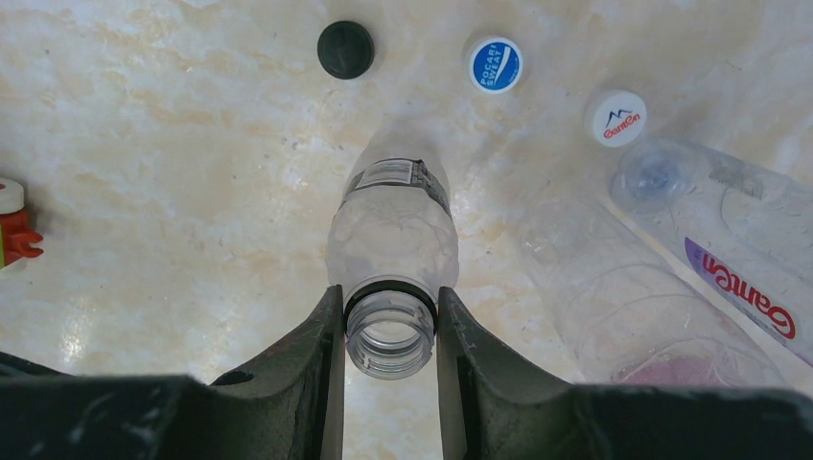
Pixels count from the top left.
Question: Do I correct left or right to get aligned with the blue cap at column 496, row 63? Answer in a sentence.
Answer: The side of the gripper that the blue cap at column 496, row 63 is on is the right.

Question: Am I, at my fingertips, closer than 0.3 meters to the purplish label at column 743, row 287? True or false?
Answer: true

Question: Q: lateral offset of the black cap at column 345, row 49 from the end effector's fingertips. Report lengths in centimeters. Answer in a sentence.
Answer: The side offset from the fingertips to the black cap at column 345, row 49 works out to 2.8 centimeters left.

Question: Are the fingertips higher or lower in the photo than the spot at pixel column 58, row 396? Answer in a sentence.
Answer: In the photo, the fingertips appear higher than the spot at pixel column 58, row 396.

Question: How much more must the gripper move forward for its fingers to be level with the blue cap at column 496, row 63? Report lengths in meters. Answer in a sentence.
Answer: Depth-wise, along the approach, the blue cap at column 496, row 63 lies in front of the fingers by 0.130 meters.

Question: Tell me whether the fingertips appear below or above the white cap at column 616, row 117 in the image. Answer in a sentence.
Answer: In the image, the fingertips are below the white cap at column 616, row 117.

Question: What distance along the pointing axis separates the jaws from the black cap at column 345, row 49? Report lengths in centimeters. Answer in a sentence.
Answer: Along the gripper's pointing direction, the black cap at column 345, row 49 lies ahead of the fingertips by 13.4 centimeters.

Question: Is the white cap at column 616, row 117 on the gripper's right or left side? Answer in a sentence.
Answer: Compared with the jaws, the white cap at column 616, row 117 is off to the right.

